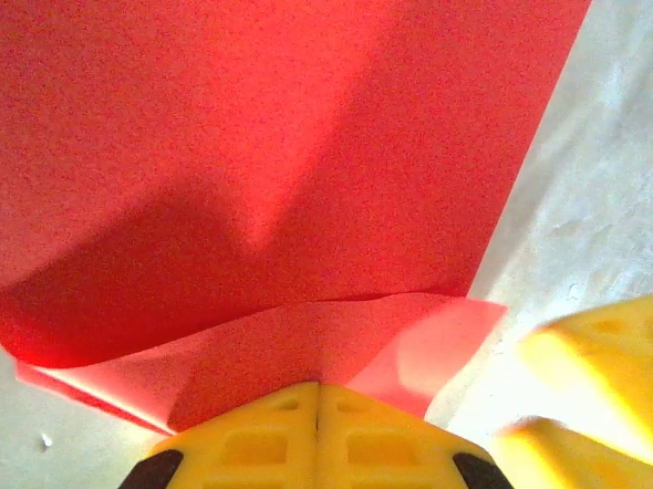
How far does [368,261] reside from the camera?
0.087 metres

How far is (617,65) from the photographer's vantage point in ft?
0.396

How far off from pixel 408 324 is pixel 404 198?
0.035m

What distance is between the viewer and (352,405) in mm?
80

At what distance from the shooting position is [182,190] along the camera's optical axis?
5.6 cm

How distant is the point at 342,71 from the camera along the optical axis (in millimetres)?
64

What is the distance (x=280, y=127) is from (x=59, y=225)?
3.1 cm

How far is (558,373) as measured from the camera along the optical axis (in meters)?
0.106

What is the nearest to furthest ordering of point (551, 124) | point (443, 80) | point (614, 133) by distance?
point (443, 80) < point (551, 124) < point (614, 133)

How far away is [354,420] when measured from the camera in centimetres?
7.3

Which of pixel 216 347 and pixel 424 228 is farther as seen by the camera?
pixel 424 228

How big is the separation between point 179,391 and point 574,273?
0.161 m

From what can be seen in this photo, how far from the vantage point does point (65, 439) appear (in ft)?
0.196

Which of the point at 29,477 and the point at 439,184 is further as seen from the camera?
the point at 439,184

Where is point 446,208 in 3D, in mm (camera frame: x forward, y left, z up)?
(97, -26, 8)

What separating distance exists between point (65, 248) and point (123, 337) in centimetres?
1.6

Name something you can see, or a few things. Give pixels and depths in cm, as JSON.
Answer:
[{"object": "red paper", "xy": [244, 177], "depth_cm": 6.1}]

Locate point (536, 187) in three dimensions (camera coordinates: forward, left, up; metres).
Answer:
(0.120, -0.057, 0.016)
